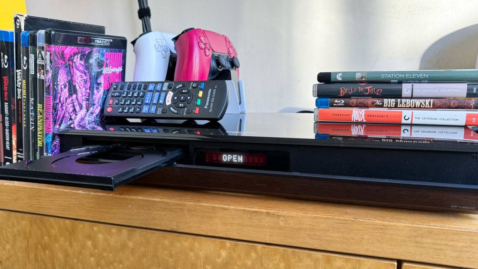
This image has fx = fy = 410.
How wide do my fingers need to spread to hold the remote control (inches)? Answer: Approx. 1.8 in.
Along its longest axis, how long is the remote control (inches)? Answer: Approx. 6.2 in.
I'd like the real length of the black dvd case spine at (33,95), please. (Unit: inches) Answer: Approx. 6.5 in.
Which is closest to the camera between the black dvd case spine at (33,95) and the pink game controller at (203,55)? Answer: The black dvd case spine.
